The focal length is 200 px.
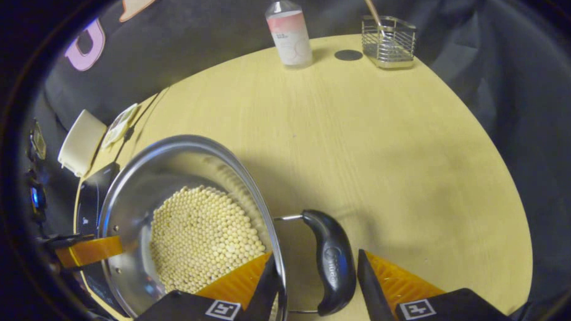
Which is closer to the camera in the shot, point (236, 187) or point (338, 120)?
point (236, 187)

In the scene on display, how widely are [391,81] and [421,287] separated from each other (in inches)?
12.62

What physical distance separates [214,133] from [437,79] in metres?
0.399

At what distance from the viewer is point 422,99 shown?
23.2 cm

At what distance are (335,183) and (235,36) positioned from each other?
0.481 metres

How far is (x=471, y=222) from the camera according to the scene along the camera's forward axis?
0.415 feet

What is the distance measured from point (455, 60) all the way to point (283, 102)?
2.014ft

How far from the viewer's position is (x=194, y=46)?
405 mm

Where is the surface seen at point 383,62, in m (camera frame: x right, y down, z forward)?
(0.158, -0.200, 0.273)

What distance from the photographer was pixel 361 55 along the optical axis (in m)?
0.335

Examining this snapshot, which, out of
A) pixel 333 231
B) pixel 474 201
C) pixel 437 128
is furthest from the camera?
pixel 437 128

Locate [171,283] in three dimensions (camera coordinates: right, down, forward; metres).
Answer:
(-0.154, 0.164, 0.171)

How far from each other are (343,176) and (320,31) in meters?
0.460

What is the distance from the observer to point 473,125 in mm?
185

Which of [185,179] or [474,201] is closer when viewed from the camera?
[474,201]

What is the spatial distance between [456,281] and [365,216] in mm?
131

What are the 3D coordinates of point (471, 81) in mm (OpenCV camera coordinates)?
(596, -331, 390)

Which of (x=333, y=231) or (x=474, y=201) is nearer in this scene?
(x=333, y=231)

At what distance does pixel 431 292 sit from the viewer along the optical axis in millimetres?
58

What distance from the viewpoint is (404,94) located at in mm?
246

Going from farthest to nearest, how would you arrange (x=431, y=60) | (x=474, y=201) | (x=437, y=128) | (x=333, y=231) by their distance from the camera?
(x=431, y=60)
(x=437, y=128)
(x=474, y=201)
(x=333, y=231)

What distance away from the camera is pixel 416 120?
21.5 centimetres

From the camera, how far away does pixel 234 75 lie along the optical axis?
0.402 meters
